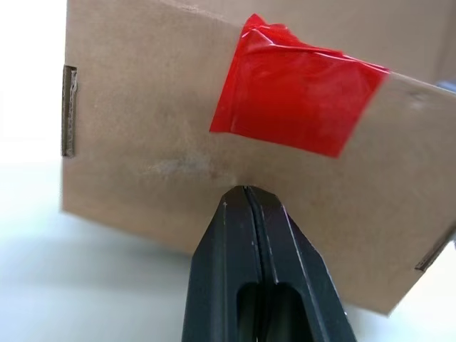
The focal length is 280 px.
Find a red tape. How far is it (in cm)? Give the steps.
Location: (299, 106)
Opposite edges: (228, 71), (357, 120)
Apparent size = sqrt((357 - 228)^2 + (120 - 71)^2) = 138 px
Physical size: about 4.0 cm
Depth = focal length * physical size / apparent size = 280 * 4.0 / 138 = 8.1 cm
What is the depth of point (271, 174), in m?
0.092
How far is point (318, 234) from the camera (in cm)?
9.7
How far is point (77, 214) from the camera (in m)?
0.106
